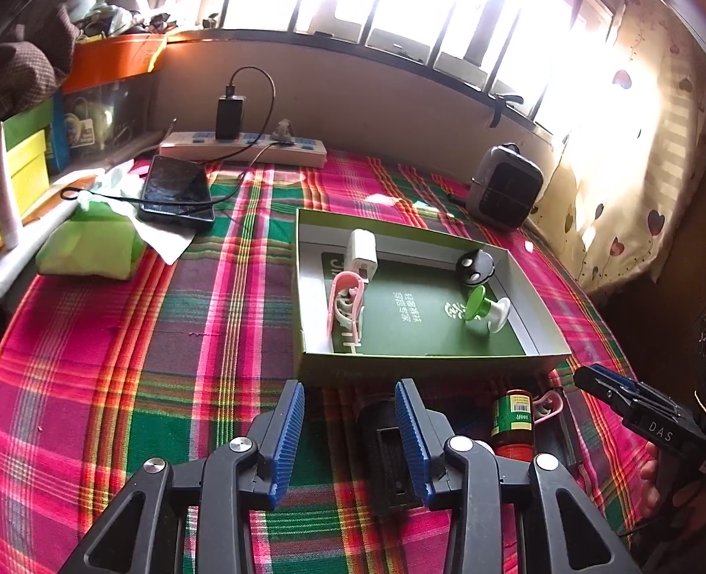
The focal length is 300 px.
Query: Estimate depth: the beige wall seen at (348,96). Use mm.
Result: Somewhere near 486 millimetres.
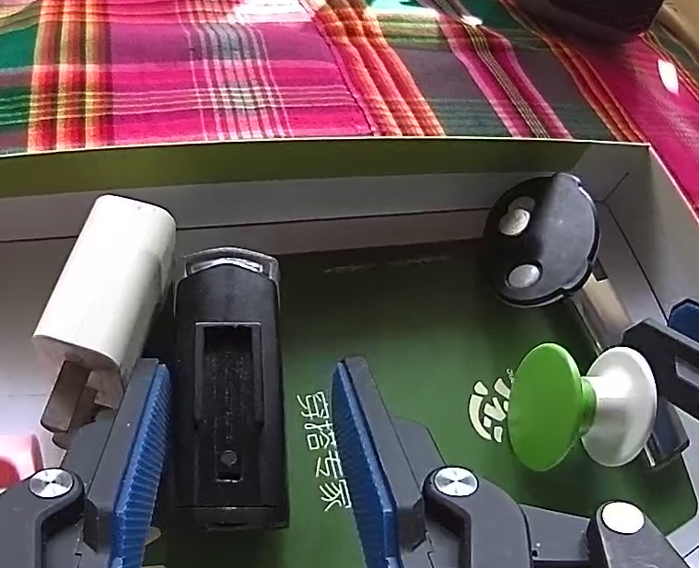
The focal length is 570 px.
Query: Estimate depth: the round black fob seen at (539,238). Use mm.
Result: Somewhere near 172 millimetres.
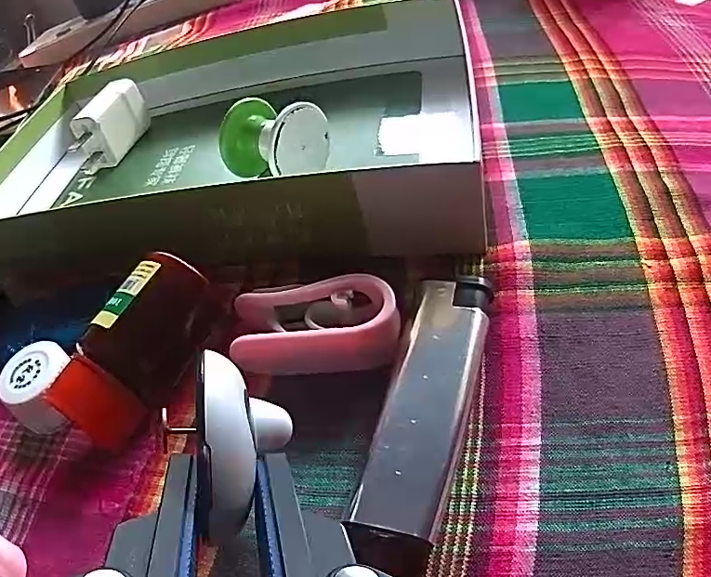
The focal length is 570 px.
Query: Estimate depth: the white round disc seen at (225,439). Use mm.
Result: Somewhere near 103 millimetres.
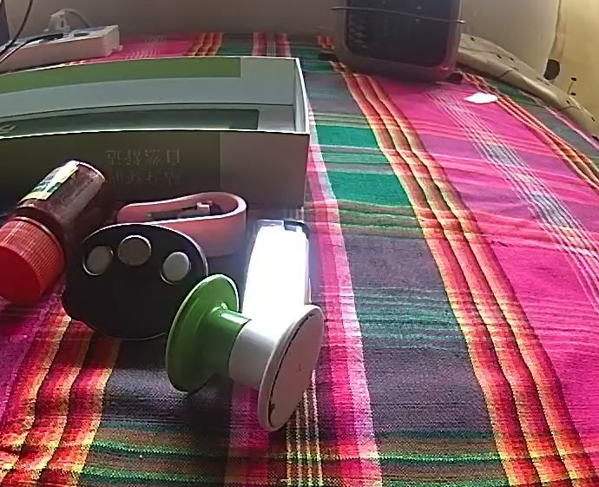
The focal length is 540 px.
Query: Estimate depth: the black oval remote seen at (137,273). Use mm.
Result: Somewhere near 165 millimetres.
